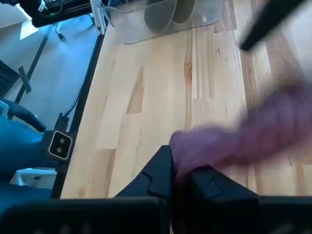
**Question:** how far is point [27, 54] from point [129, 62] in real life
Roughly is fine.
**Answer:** Just about 242 centimetres.

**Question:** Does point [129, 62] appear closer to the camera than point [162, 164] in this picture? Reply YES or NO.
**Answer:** NO

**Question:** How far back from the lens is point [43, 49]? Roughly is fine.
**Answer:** 229 centimetres, roughly.

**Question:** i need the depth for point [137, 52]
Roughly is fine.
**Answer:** Roughly 48 centimetres from the viewpoint.

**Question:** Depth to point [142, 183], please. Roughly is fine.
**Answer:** Estimated at 7 centimetres.

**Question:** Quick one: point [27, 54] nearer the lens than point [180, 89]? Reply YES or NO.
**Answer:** NO

